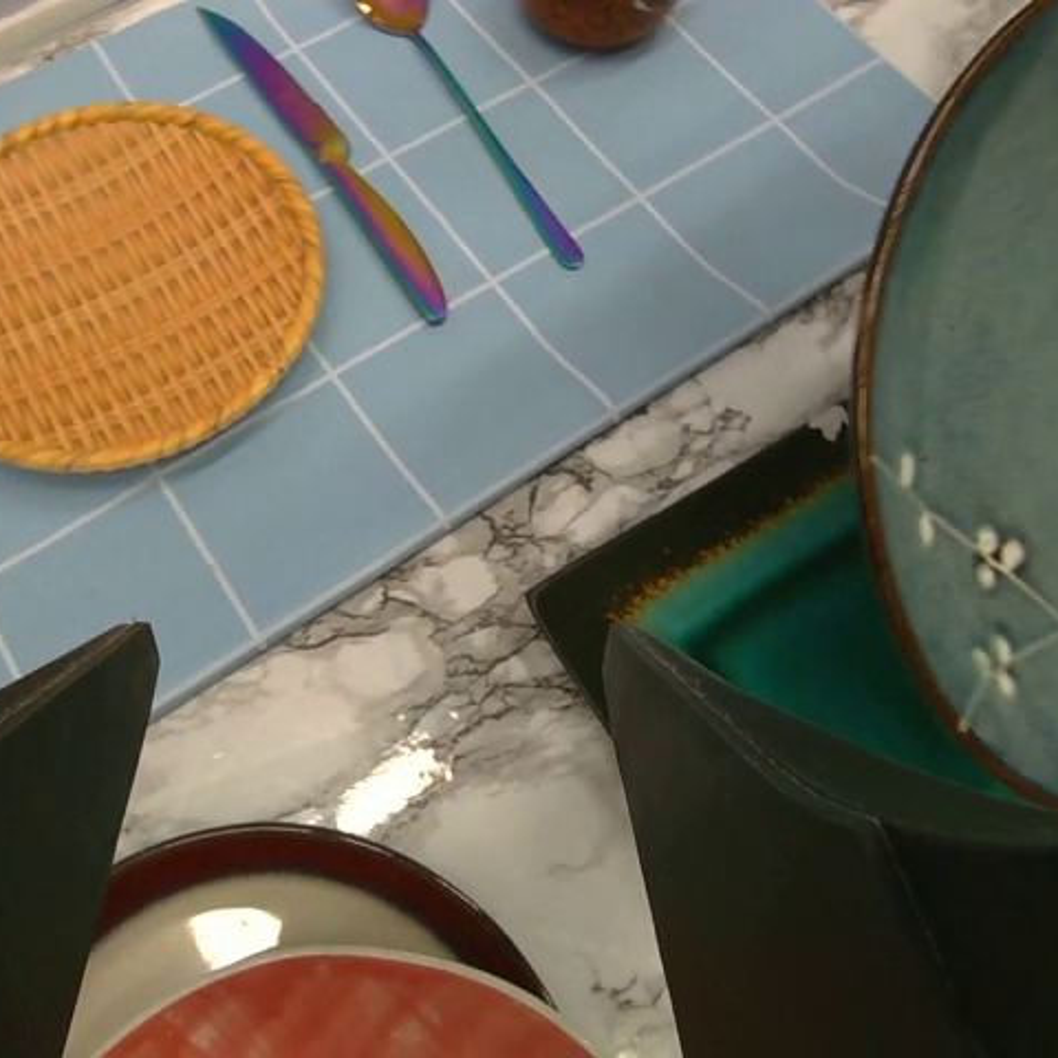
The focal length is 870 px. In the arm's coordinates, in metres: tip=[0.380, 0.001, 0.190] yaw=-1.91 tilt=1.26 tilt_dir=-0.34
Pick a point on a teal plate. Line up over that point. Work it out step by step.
Teal plate: pixel (984, 384)
Spot straight below the gripper: (409, 773)
Gap right in the image ≈ 0.147 m
Gap up in the image ≈ 0.074 m
Image right, in the arm's axes = (cos(yaw), sin(yaw)) = (cos(-1.91), sin(-1.91)) = (-0.333, -0.943)
Image up, in the arm's axes = (-sin(yaw), cos(yaw)) = (0.943, -0.333)
Move = gap right · image right + gap up · image up = 0.147 · (-0.333, -0.943) + 0.074 · (0.943, -0.333) = (0.021, -0.163) m
Target = tip + move = (0.380, 0.001) + (0.021, -0.163) = (0.401, -0.162) m
Distance to move = √(0.021² + (-0.163)²) = 0.164 m
Lined up already (within 0.02 m)? 0.164 ≥ 0.02, so no
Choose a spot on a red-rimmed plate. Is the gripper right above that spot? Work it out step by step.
Red-rimmed plate: pixel (203, 902)
Spot straight below the gripper: (409, 773)
Gap right in the image ≈ -0.067 m
Gap up in the image ≈ -0.043 m
Image right, in the arm's axes = (cos(yaw), sin(yaw)) = (cos(-1.91), sin(-1.91)) = (-0.333, -0.943)
Image up, in the arm's axes = (-sin(yaw), cos(yaw)) = (0.943, -0.333)
Move = gap right · image right + gap up · image up = -0.067 · (-0.333, -0.943) + (-0.043) · (0.943, -0.333) = (-0.018, 0.077) m
Target = tip + move = (0.380, 0.001) + (-0.018, 0.077) = (0.362, 0.078) m
Distance to move = √((-0.018)² + 0.077²) = 0.079 m
Lined up (within 0.02 m)? 0.079 ≥ 0.02, so no
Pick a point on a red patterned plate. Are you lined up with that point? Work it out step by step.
Red patterned plate: pixel (351, 1001)
Spot straight below the gripper: (409, 773)
Gap right in the image ≈ -0.016 m
Gap up in the image ≈ -0.069 m
Image right, in the arm's axes = (cos(yaw), sin(yaw)) = (cos(-1.91), sin(-1.91)) = (-0.333, -0.943)
Image up, in the arm's axes = (-sin(yaw), cos(yaw)) = (0.943, -0.333)
Move = gap right · image right + gap up · image up = -0.016 · (-0.333, -0.943) + (-0.069) · (0.943, -0.333) = (-0.060, 0.038) m
Target = tip + move = (0.380, 0.001) + (-0.060, 0.038) = (0.320, 0.039) m
Distance to move = √((-0.060)² + 0.038²) = 0.071 m
Lined up (within 0.02 m)? 0.071 ≥ 0.02, so no
